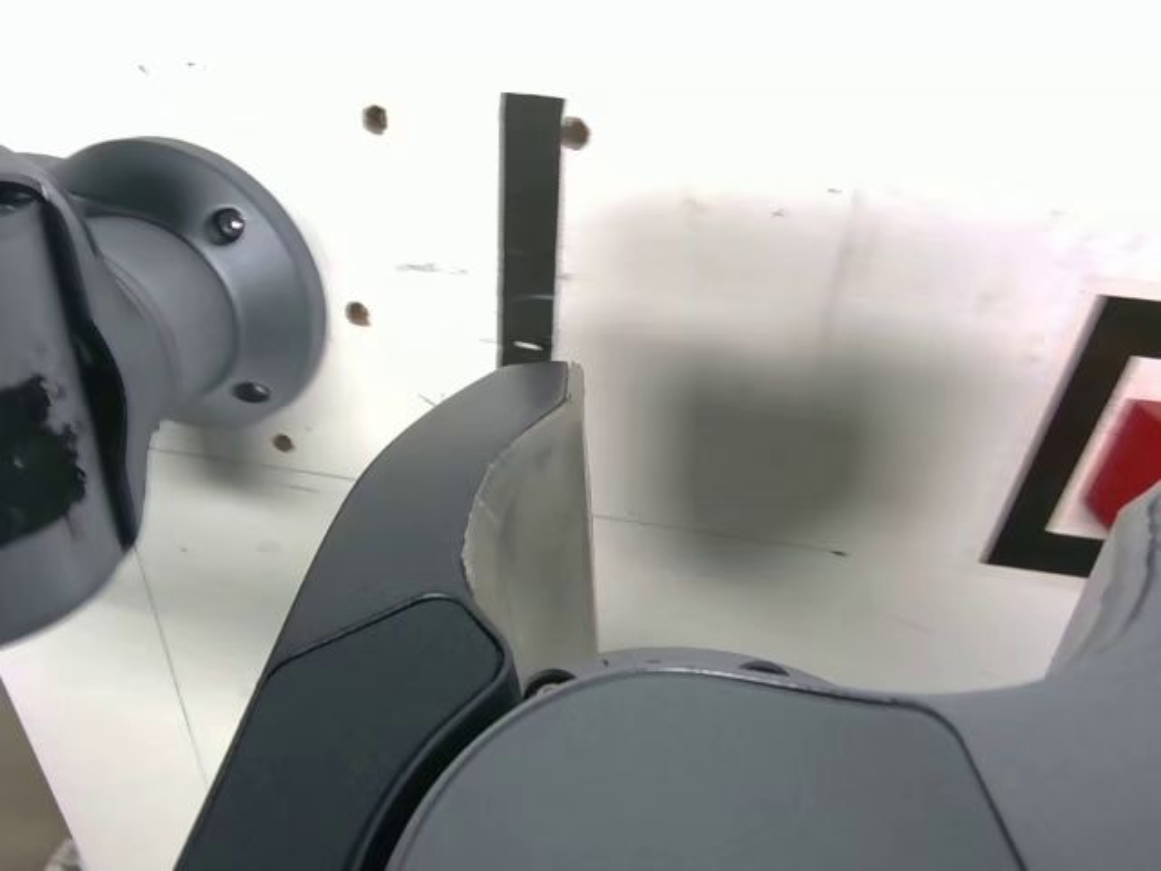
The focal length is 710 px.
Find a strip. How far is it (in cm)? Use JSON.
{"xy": [530, 218], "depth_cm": 23.1}
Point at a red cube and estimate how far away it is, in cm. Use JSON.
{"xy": [1127, 465], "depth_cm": 24.2}
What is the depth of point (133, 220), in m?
0.22
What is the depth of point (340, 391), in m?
0.27
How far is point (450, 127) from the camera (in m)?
0.22
